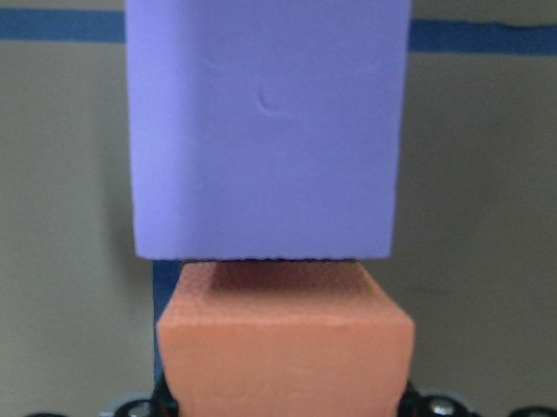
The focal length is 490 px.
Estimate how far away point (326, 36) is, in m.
0.100
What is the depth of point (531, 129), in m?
0.163
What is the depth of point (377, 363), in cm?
11.0
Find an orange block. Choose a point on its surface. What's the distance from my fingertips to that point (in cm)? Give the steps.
Where the fingertips would meet: at (277, 362), depth ≈ 15.9 cm
Orange block: at (286, 355), depth ≈ 11.1 cm
Ahead = object depth - fingertip depth = 11.1 - 15.9 = -4.8 cm
Right of the fingertips ≈ -0.1 cm
Down from the fingertips ≈ -1.4 cm
Straight-line distance = √(ahead² + right² + down²) = √((-4.8)² + (-0.1)² + (-1.4)²) = 5.0 cm
